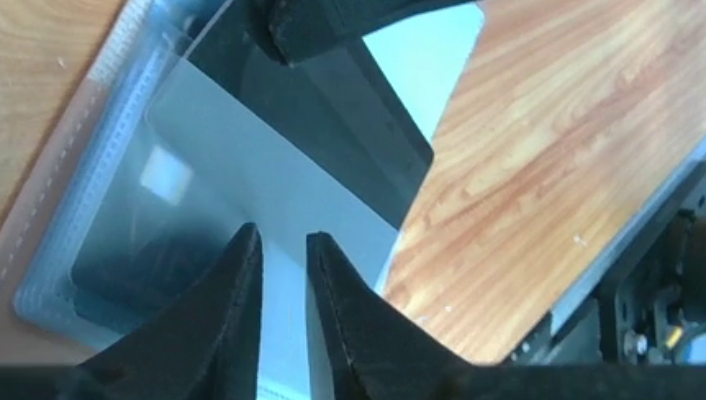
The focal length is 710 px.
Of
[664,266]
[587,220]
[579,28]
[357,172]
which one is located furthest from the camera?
[664,266]

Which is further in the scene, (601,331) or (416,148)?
(601,331)

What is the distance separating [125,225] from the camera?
0.447ft

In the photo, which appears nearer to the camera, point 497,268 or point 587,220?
point 497,268

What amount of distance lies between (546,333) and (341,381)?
260mm

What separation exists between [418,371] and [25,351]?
8.5cm

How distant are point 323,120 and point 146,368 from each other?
0.101 metres

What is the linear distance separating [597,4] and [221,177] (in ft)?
0.814

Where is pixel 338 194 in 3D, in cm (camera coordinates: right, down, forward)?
(-0.4, -0.2, 17.8)

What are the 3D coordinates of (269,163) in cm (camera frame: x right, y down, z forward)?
(-1.9, -0.8, 15.8)

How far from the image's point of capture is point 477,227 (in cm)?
26.2

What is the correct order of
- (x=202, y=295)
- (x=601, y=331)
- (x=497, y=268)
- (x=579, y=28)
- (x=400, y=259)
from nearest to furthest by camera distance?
1. (x=202, y=295)
2. (x=400, y=259)
3. (x=497, y=268)
4. (x=579, y=28)
5. (x=601, y=331)

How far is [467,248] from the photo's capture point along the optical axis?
0.846 ft

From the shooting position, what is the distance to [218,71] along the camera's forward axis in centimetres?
14.4

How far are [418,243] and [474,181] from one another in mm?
38

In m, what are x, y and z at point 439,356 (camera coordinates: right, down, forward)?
(0.010, 0.018, 0.086)

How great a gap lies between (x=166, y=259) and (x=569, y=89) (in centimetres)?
22.6

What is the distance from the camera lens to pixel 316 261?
0.409 ft

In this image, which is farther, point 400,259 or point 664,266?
point 664,266

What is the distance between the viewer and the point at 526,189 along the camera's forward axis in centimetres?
29.1

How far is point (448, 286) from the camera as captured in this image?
249mm

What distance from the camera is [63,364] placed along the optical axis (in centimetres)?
13.5

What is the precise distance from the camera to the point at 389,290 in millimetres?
222
